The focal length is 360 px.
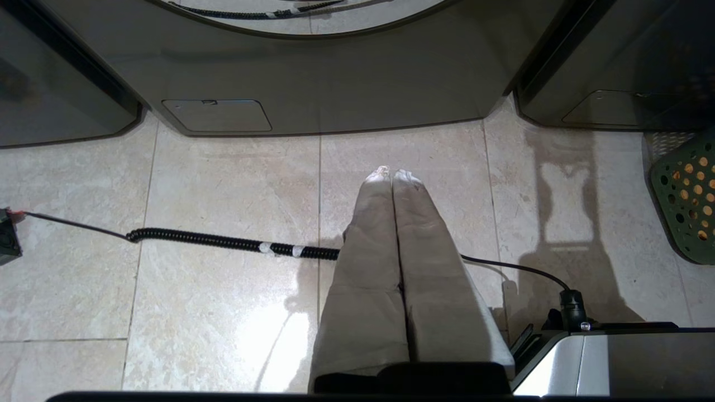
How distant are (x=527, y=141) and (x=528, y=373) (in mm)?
479

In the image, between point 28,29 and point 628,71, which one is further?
point 628,71

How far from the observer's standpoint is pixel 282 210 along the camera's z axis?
68.9cm

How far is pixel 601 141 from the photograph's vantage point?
72.4cm

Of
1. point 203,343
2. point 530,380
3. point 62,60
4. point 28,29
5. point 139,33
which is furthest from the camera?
point 203,343

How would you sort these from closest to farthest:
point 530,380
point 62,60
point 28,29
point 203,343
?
point 530,380 < point 28,29 < point 62,60 < point 203,343

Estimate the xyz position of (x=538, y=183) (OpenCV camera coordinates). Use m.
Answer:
(0.349, -0.040, 0.702)

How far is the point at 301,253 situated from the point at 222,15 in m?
0.385

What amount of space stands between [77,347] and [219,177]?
383mm

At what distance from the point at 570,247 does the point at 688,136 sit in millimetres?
341

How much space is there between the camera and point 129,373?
61.9 centimetres

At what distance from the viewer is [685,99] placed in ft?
2.001

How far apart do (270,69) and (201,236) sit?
0.334 meters

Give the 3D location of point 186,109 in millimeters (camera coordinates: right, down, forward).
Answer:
(-286, -159, 607)

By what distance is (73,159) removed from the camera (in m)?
0.710

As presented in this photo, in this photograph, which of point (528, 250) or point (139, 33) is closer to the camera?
point (139, 33)

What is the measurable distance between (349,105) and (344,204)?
0.604 ft

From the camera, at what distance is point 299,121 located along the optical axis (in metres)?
0.662

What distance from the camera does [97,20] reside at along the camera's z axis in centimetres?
41.5

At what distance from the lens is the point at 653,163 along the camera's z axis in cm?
68.9

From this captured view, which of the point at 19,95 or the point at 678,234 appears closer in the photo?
the point at 19,95

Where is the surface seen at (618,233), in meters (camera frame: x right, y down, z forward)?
(0.485, 0.054, 0.675)

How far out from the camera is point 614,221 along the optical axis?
0.681 metres
